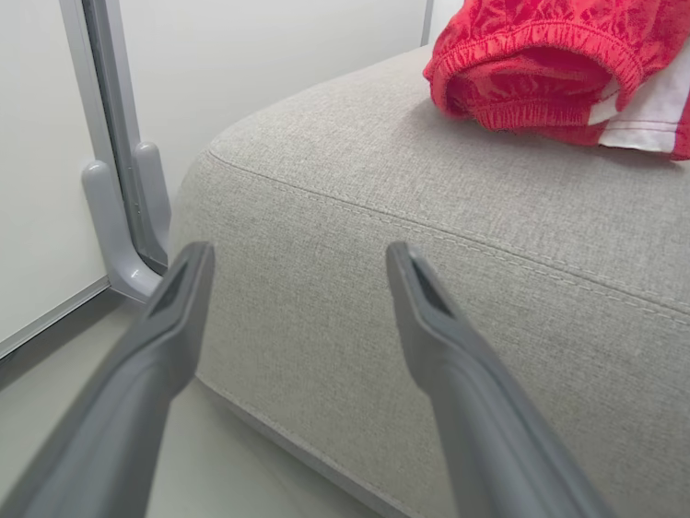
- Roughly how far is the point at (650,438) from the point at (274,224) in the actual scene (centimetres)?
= 23.5
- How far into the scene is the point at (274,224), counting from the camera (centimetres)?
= 30.7
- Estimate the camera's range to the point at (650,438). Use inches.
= 8.7
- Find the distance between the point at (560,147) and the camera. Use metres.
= 0.294
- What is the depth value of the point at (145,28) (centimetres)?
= 53.0
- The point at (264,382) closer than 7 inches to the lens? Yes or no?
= No
